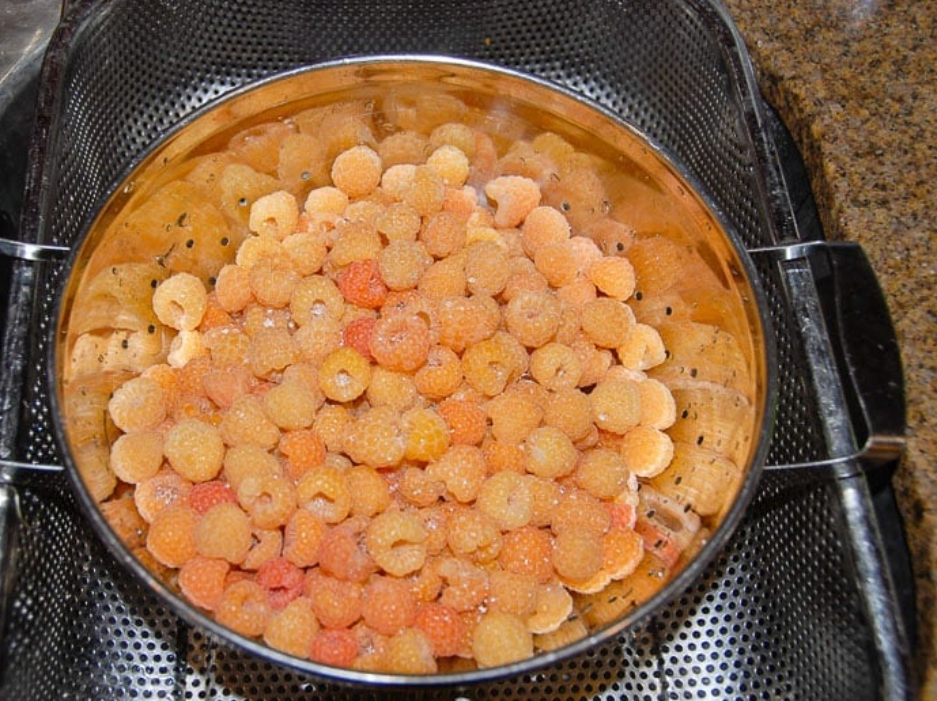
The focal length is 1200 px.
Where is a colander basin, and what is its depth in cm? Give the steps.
Pixel: (630, 203)
Opposite edges: (75, 257), (766, 328)
Apparent size = sqrt((766 - 75)^2 + (328 - 257)^2) = 695 px
Real size: about 23.5 cm
Depth = focal length * real size / apparent size = 1200 * 23.5 / 695 = 40.6 cm
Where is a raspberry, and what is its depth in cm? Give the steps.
Pixel: (397, 542)
Opposite edges: (382, 512), (412, 572)
Apparent size = sqrt((412 - 382)^2 + (572 - 512)^2) = 67 px
Real size: about 2.1 cm
Depth = focal length * real size / apparent size = 1200 * 2.1 / 67 = 37.6 cm
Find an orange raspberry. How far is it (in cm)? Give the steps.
Pixel: (173, 535)
Opposite edges: (166, 565), (180, 503)
Apparent size = sqrt((180 - 166)^2 + (565 - 503)^2) = 64 px
Real size: about 2.0 cm
Depth = focal length * real size / apparent size = 1200 * 2.0 / 64 = 37.5 cm
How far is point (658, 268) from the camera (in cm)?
42.3
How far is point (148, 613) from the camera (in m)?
0.406
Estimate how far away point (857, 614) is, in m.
0.368
